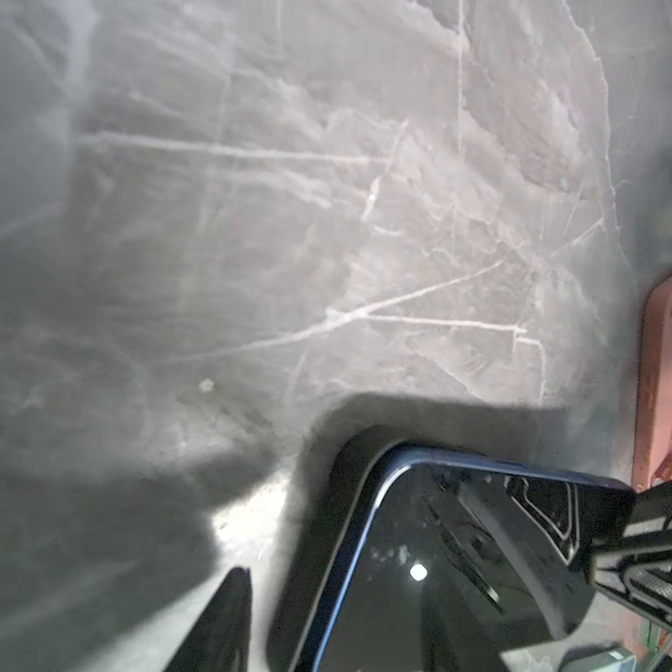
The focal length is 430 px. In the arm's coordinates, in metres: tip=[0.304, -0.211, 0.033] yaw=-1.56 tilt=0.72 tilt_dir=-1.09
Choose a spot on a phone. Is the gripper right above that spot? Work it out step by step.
Phone: pixel (413, 571)
Spot straight below the gripper: (280, 543)
Error right in the image: about 0.034 m
Error up in the image: about -0.013 m
Image right, in the arm's axes = (cos(yaw), sin(yaw)) = (cos(-1.56), sin(-1.56)) = (0.011, -1.000)
Image up, in the arm's axes = (-sin(yaw), cos(yaw)) = (1.000, 0.011)
Move = error right * image right + error up * image up = 0.034 * (0.011, -1.000) + (-0.013) * (1.000, 0.011) = (-0.013, -0.034) m
New position = tip + move = (0.304, -0.211) + (-0.013, -0.034) = (0.291, -0.245) m
Distance to move = sqrt((-0.013)^2 + (-0.034)^2) = 0.036 m
Lined up (within 0.02 m)? 0.036 >= 0.02, so no
